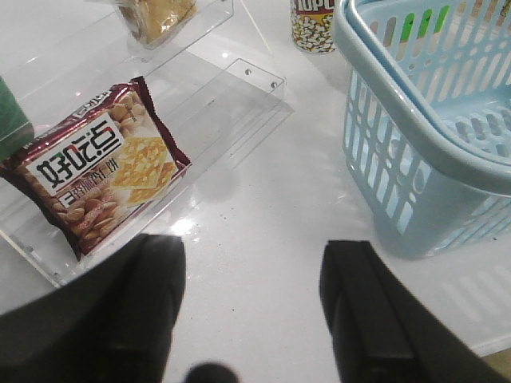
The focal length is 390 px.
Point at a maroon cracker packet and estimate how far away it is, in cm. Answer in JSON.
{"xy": [110, 159], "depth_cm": 36.1}
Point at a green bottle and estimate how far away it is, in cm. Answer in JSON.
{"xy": [17, 131], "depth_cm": 33.3}
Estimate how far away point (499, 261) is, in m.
0.39
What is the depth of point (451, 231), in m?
0.32
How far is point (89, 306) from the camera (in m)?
0.08
